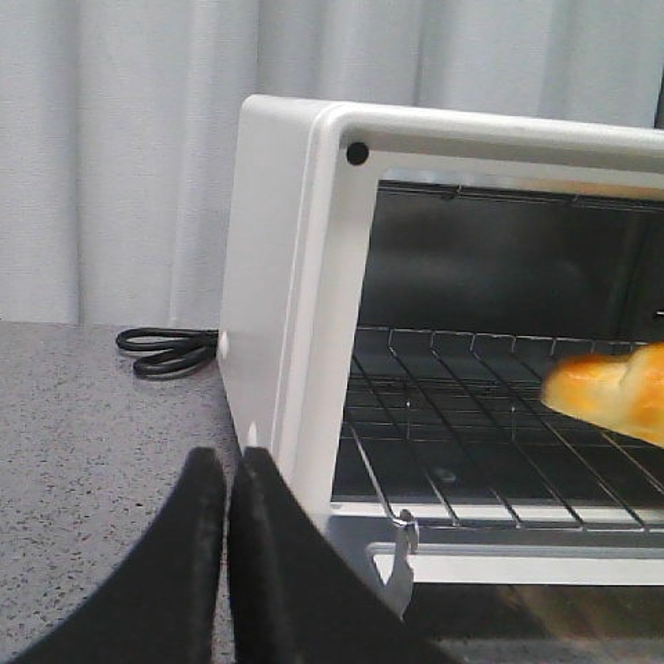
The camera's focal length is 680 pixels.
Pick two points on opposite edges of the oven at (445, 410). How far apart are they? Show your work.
Real span ≈ 17.1 cm
Edge pixels: (445, 111), (445, 581)
Span in pixels = 581 - 111 = 470 px
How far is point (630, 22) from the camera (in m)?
0.589
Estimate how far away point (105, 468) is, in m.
0.383
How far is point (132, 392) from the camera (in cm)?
48.1
